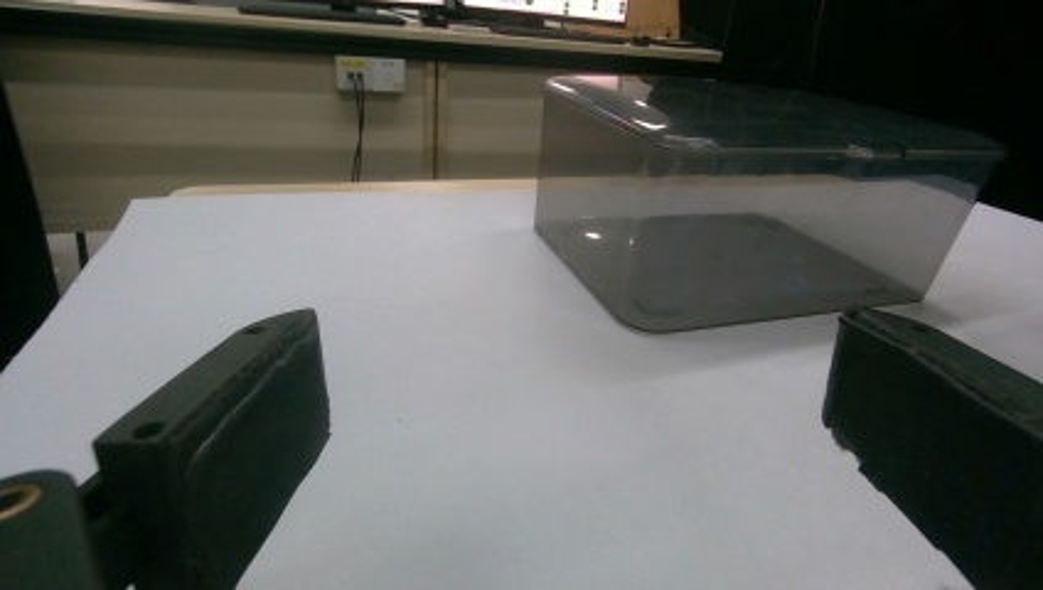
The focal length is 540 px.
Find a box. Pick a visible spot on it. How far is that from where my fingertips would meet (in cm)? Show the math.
Where the fingertips would meet: at (567, 330), depth ~ 11.4 cm
Box: at (751, 215), depth ~ 25.7 cm
Ahead = object depth - fingertip depth = 25.7 - 11.4 = 14.3 cm
Right of the fingertips ~ 10.1 cm
Down from the fingertips ~ -4.6 cm
Distance = sqrt(ahead**2 + right**2 + down**2) = sqrt(14.3**2 + 10.1**2 + (-4.6)**2) = 18.1 cm
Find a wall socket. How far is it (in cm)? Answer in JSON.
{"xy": [370, 74], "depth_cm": 133.7}
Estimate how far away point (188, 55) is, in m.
1.200
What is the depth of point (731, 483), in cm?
19.3
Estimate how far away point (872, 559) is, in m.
0.170
